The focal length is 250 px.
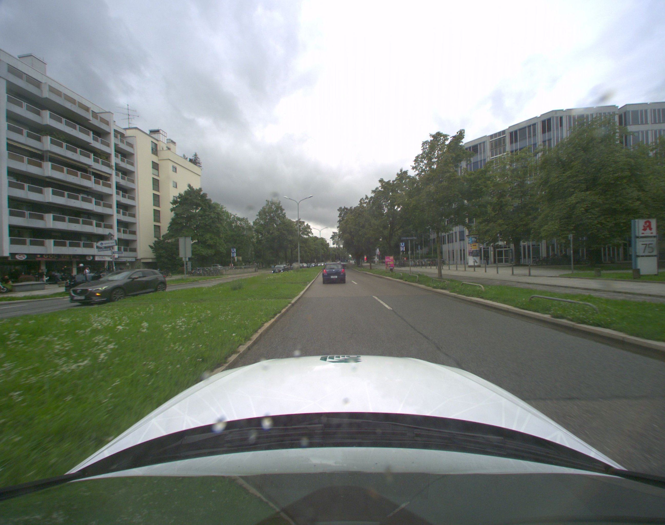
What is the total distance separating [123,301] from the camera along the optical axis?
10607 millimetres

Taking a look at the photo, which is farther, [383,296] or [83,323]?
[383,296]

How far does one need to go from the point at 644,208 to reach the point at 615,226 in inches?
200

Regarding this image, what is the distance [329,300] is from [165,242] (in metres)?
47.5

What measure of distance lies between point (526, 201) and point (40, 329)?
37.2 metres

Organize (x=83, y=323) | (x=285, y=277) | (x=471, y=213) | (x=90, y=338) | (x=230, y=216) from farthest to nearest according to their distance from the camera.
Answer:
(x=230, y=216) > (x=285, y=277) > (x=471, y=213) > (x=83, y=323) > (x=90, y=338)

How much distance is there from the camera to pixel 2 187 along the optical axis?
24.1 metres

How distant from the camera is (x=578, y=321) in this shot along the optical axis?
5.40 metres

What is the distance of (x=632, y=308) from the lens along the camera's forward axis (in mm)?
5801

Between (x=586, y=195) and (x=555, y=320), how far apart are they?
2044 cm

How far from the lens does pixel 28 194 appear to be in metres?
25.9

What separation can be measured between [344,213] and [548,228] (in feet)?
147

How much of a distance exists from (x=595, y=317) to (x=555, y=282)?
8.19 m

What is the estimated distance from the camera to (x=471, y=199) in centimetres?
1374

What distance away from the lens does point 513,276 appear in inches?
615

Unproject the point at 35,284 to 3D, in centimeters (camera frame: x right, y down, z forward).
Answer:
(-2450, 189, 2020)

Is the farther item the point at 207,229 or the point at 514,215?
the point at 207,229

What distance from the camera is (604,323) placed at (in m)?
5.01

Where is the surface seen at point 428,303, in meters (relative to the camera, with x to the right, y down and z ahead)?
(3.20, 1.49, 8.75)

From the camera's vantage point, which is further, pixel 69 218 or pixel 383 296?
pixel 69 218

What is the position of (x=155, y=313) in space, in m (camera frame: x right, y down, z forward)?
(-4.96, 1.42, 6.81)

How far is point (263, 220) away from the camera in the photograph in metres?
59.4

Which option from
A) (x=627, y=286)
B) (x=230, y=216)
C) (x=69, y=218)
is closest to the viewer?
(x=627, y=286)
